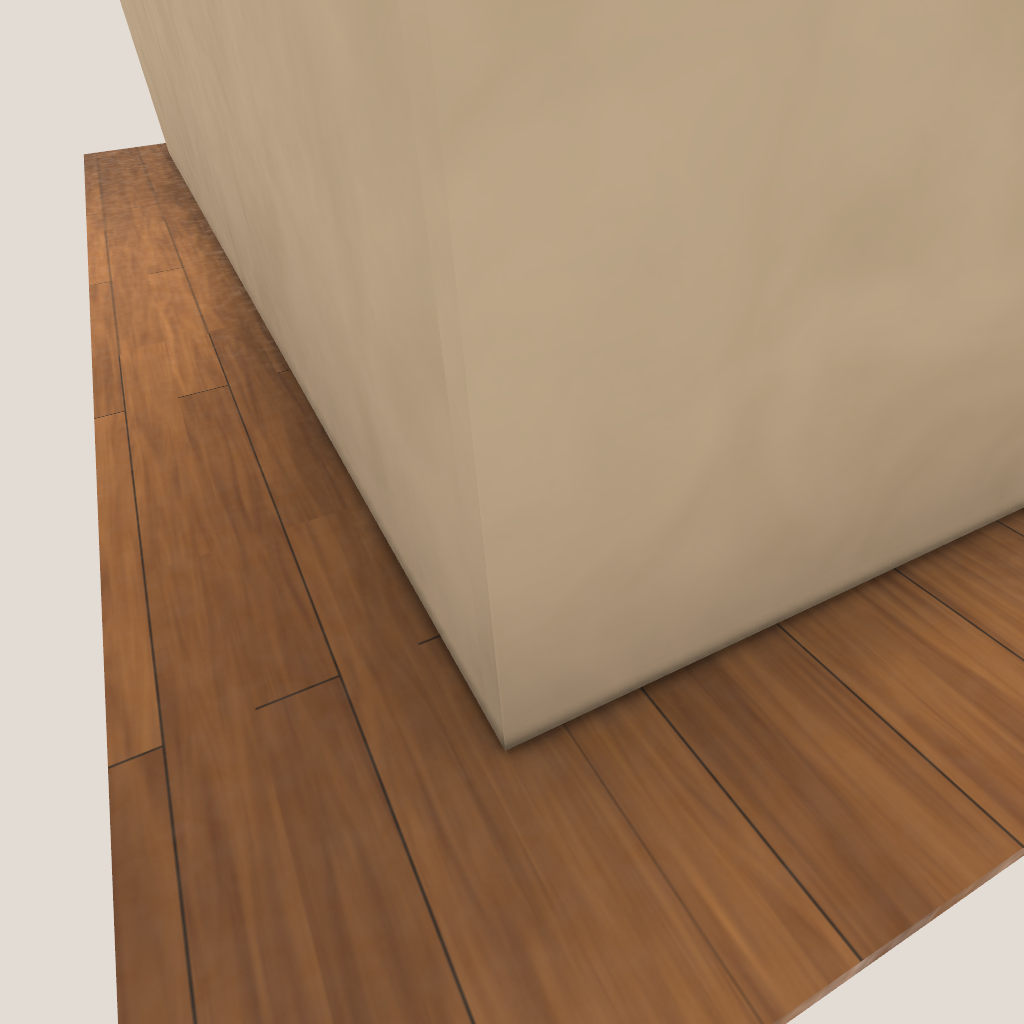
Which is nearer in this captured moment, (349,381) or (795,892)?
(795,892)

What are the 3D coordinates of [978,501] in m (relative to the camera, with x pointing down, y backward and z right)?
(-0.020, -1.311, 0.867)

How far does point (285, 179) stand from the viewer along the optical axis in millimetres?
1194

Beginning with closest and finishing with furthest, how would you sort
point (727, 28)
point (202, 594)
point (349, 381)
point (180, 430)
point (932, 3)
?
point (727, 28) → point (932, 3) → point (349, 381) → point (202, 594) → point (180, 430)

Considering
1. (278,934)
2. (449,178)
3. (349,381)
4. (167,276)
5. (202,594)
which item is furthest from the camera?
(167,276)

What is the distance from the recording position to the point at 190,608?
1.322m

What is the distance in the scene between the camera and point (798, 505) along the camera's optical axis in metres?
1.045

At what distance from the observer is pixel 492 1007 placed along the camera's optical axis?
0.791 meters

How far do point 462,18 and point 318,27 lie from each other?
329 millimetres

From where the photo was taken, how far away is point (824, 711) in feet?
3.511

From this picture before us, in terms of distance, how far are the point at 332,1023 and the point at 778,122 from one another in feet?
3.454

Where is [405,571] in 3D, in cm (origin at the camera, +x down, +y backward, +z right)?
(11.5, -135.8, -20.5)

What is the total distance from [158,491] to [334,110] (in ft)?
3.681

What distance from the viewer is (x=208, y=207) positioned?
307.4 centimetres

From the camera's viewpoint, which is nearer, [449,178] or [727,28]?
[449,178]

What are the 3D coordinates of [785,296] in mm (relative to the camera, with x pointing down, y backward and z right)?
(-245, -801, 311)

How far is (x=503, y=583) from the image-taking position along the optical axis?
84.8cm

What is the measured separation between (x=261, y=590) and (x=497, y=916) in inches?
29.65

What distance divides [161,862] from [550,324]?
2.834 feet

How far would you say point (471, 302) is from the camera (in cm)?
63.0

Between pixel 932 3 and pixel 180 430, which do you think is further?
pixel 180 430

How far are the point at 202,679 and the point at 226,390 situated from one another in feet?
3.548

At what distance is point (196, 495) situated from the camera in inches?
63.44
